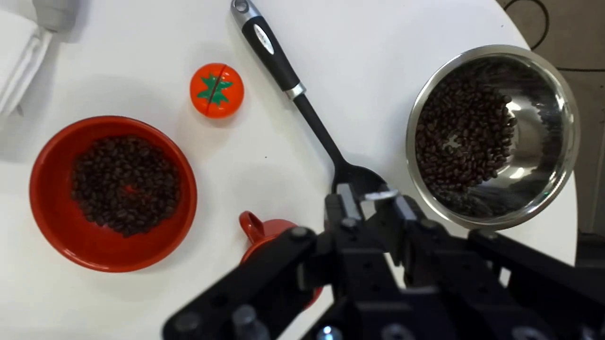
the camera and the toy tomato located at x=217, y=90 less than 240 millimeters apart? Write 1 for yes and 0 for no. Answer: 0
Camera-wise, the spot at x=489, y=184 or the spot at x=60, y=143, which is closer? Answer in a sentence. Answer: Comparing the spot at x=489, y=184 with the spot at x=60, y=143, the nearer to the camera is the spot at x=60, y=143.
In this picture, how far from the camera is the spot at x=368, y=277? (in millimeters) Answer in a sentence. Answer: From where the picture was taken, the spot at x=368, y=277 is about 93 millimeters away.
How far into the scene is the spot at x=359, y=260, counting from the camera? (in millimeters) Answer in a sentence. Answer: The depth of the spot at x=359, y=260 is 100 millimeters.
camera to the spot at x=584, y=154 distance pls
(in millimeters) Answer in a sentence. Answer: The spot at x=584, y=154 appears at a camera distance of 1357 millimeters.
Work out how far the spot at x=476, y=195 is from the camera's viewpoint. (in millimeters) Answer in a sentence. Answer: Seen from the camera, the spot at x=476, y=195 lies at a depth of 426 millimeters.
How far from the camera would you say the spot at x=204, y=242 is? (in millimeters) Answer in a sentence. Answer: The spot at x=204, y=242 appears at a camera distance of 427 millimeters.
